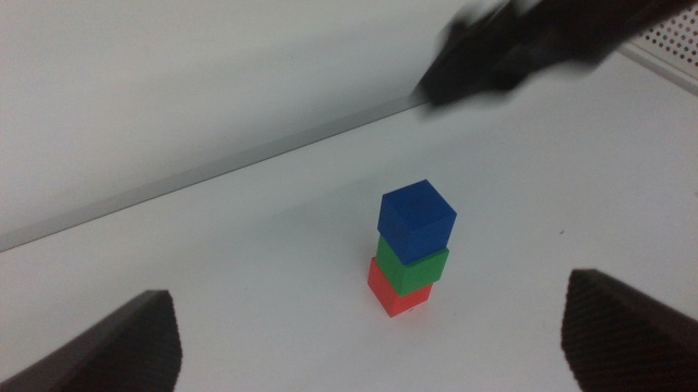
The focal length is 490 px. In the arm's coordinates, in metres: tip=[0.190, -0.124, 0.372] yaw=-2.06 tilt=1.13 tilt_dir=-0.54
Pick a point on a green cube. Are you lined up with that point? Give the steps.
Green cube: pixel (410, 277)
Where the gripper would land if lowered vertically: below the image
Error right in the image ≈ 0.080 m
Error up in the image ≈ 0.205 m
Image right, in the arm's axes = (cos(yaw), sin(yaw)) = (cos(-2.06), sin(-2.06)) = (-0.470, -0.883)
Image up, in the arm's axes = (-sin(yaw), cos(yaw)) = (0.883, -0.470)
Move = error right * image right + error up * image up = 0.080 * (-0.470, -0.883) + 0.205 * (0.883, -0.470) = (0.143, -0.167) m
New position = tip + move = (0.190, -0.124) + (0.143, -0.167) = (0.333, -0.291) m
Distance to move = sqrt(0.143^2 + (-0.167)^2) = 0.220 m
Lined up (within 0.02 m)? 0.220 >= 0.02, so no
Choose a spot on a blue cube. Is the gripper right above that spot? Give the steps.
Blue cube: pixel (418, 216)
Where the gripper would land if lowered vertically: below the image
Error right in the image ≈ 0.078 m
Error up in the image ≈ 0.225 m
Image right, in the arm's axes = (cos(yaw), sin(yaw)) = (cos(-2.06), sin(-2.06)) = (-0.470, -0.883)
Image up, in the arm's axes = (-sin(yaw), cos(yaw)) = (0.883, -0.470)
Move = error right * image right + error up * image up = 0.078 * (-0.470, -0.883) + 0.225 * (0.883, -0.470) = (0.162, -0.175) m
New position = tip + move = (0.190, -0.124) + (0.162, -0.175) = (0.352, -0.299) m
Distance to move = sqrt(0.162^2 + (-0.175)^2) = 0.238 m
Lined up (within 0.02 m)? 0.238 >= 0.02, so no
